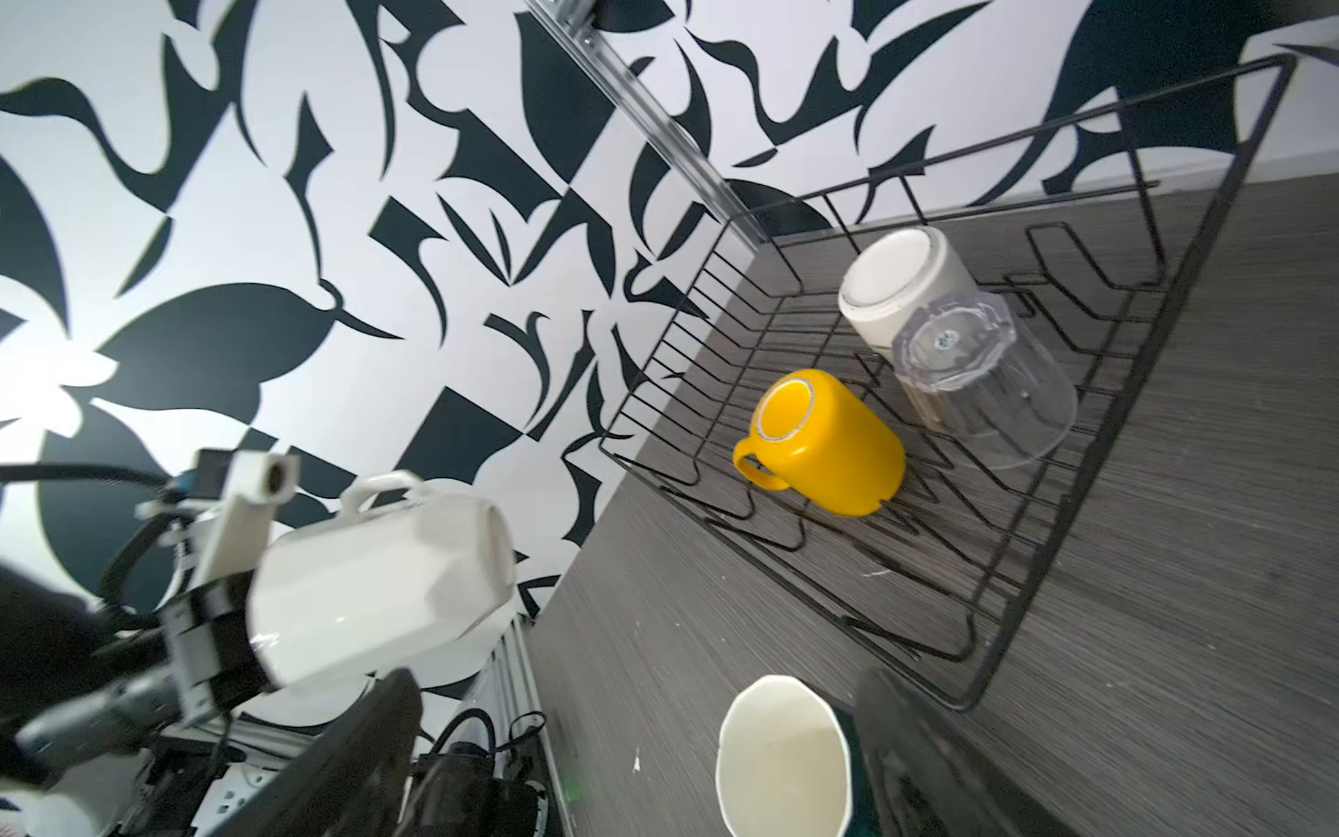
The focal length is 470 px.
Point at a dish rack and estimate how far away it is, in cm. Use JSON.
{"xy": [923, 577], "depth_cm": 33.9}
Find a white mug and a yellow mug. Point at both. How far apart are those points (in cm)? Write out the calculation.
White mug: pixel (909, 268), depth: about 33.8 cm
Yellow mug: pixel (820, 440), depth: about 32.4 cm
Gap in the image plane: about 13.5 cm
Depth gap = 33.8 - 32.4 = 1.4 cm
Straight-line distance = sqrt(gap in the image plane^2 + depth gap^2) = sqrt(13.5^2 + 1.4^2) = 13.6 cm
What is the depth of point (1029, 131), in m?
0.36
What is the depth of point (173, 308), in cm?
52.5
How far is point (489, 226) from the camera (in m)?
0.64
